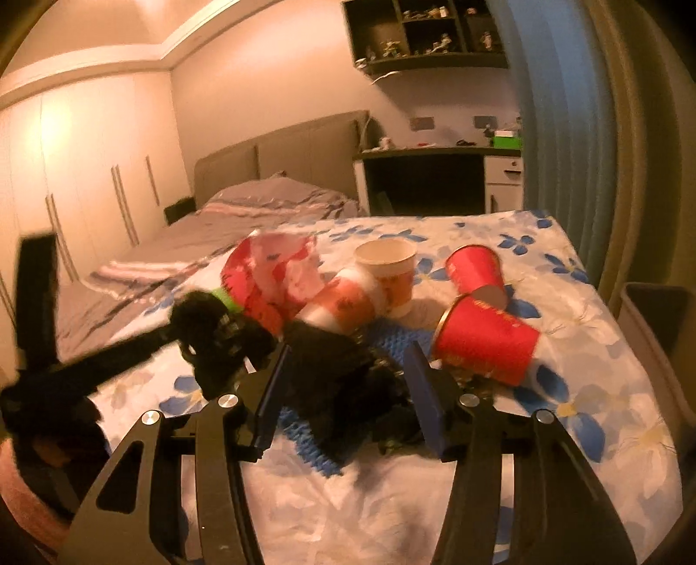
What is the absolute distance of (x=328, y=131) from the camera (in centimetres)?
166.9

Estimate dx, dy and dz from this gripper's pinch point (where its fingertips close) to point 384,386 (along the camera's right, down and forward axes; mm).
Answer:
(24, 31, 39)

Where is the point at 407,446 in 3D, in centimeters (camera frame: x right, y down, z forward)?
(4.5, 12.1, 17.0)

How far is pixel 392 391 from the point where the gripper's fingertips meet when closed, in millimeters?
62

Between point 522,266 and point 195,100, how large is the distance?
125.20 inches

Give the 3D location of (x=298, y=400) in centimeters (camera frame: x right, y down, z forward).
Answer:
(-3.1, 7.4, 15.9)

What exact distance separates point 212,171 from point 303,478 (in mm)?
2643

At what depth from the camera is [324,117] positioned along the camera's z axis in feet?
5.788

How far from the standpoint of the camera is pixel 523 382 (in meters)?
0.193

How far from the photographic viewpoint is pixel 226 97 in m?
1.927

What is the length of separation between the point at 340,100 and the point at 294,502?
2192 mm

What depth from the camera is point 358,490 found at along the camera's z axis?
0.473 feet

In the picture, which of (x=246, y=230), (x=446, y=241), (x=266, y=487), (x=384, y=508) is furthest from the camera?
(x=246, y=230)

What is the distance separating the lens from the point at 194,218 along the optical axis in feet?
5.813

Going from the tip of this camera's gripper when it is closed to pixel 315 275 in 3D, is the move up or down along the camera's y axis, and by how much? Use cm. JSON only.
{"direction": "up", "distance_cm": 4.6}

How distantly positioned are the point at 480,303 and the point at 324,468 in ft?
0.619

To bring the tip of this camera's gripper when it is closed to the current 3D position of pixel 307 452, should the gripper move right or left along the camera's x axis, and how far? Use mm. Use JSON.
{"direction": "left", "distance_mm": 31}

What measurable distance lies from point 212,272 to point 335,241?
28.8cm

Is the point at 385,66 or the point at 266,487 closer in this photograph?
the point at 266,487

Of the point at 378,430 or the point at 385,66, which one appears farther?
the point at 385,66

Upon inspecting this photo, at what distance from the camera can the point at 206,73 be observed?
1.837m

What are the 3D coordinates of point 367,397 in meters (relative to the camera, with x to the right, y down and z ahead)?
(0.014, 0.073, 0.163)

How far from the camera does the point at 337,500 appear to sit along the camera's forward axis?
0.456ft

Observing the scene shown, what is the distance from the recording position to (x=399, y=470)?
15.3cm

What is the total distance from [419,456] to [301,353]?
11.5 centimetres

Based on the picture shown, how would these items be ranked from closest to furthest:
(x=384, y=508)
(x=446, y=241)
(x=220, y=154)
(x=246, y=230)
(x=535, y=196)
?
(x=384, y=508), (x=446, y=241), (x=535, y=196), (x=246, y=230), (x=220, y=154)

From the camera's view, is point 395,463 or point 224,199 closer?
point 395,463
